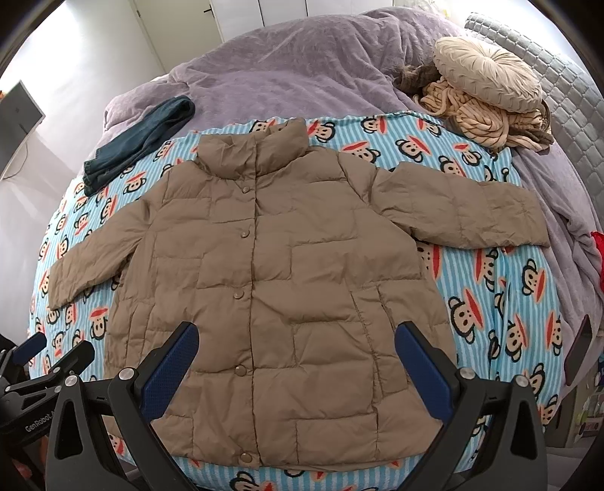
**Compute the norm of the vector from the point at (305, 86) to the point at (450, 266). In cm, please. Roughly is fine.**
66 cm.

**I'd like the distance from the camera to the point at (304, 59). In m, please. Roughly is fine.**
0.60 m.

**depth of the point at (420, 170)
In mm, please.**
367 mm.

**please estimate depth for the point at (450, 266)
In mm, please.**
320 mm.

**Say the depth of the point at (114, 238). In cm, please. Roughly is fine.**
38 cm.

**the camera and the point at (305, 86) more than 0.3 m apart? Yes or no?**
Yes.

